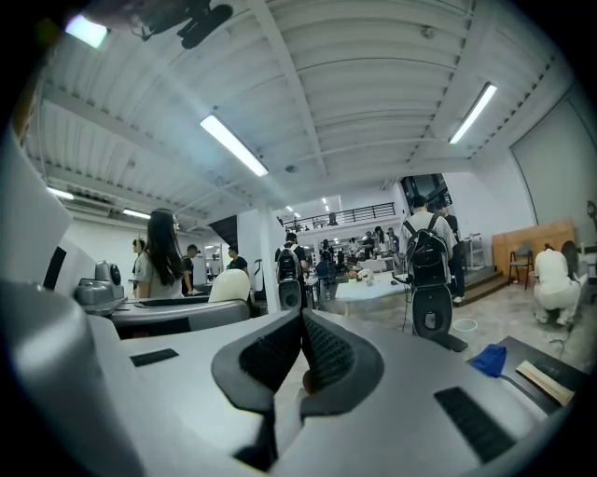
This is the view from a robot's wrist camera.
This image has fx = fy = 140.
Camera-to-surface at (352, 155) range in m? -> 2.33 m
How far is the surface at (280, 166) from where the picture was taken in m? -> 2.46 m
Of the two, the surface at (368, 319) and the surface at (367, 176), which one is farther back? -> The surface at (367, 176)
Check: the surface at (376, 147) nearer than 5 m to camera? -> Yes
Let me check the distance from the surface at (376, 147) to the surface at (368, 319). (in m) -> 3.15 m
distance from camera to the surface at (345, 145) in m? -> 2.09 m
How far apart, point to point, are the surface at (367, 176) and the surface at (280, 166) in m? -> 1.84 m
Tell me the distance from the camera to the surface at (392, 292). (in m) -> 1.36 m
